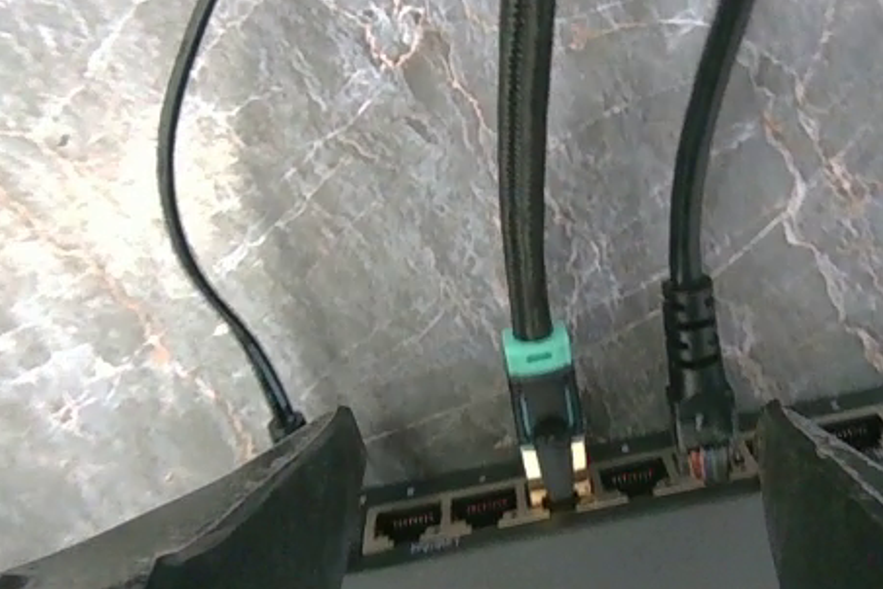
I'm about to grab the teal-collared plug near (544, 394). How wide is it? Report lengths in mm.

12

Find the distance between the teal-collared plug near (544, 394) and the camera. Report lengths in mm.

145

